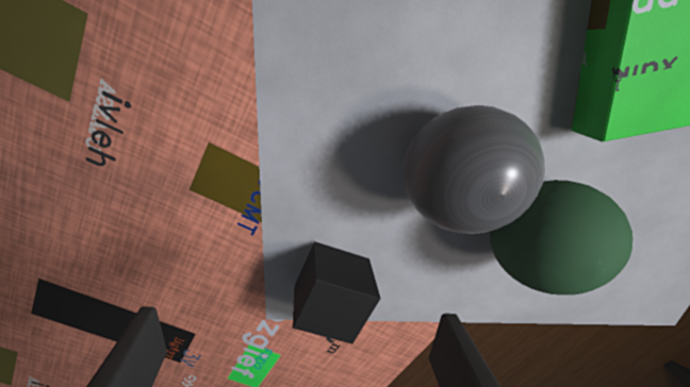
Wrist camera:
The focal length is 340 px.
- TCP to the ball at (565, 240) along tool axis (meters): 0.062
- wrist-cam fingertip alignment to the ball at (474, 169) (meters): 0.076 to the right; 0.035 up
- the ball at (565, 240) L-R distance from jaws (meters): 0.132 to the right
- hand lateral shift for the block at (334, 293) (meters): 0.020 to the right
